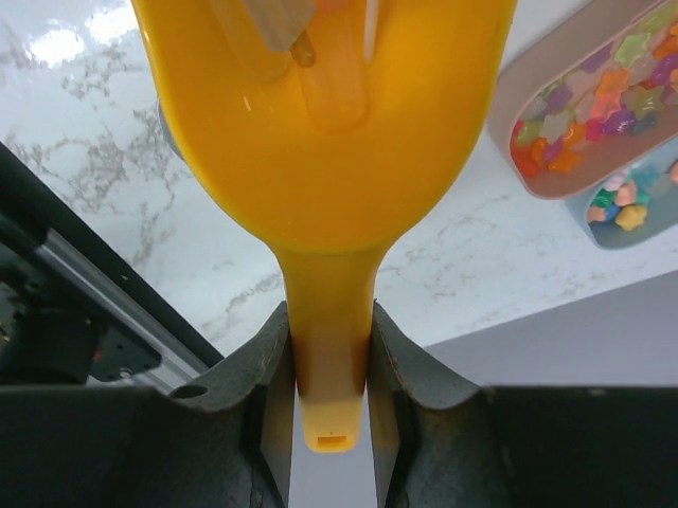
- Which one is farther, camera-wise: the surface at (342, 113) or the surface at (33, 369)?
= surface at (33, 369)
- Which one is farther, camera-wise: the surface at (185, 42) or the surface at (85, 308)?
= surface at (85, 308)
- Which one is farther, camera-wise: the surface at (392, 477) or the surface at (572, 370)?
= surface at (572, 370)
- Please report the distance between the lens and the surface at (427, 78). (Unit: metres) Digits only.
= 0.076
